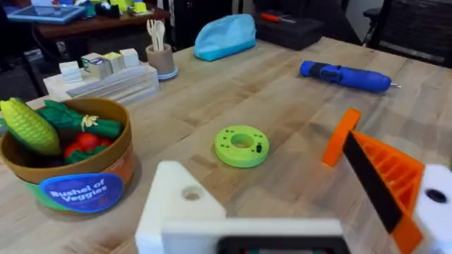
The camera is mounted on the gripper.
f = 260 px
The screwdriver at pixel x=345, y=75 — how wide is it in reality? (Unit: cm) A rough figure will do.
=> 4 cm
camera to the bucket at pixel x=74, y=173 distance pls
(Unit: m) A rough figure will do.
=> 0.26 m
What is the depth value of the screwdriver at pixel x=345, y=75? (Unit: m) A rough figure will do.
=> 0.60 m
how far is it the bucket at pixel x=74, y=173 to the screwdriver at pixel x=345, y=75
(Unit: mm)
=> 581 mm
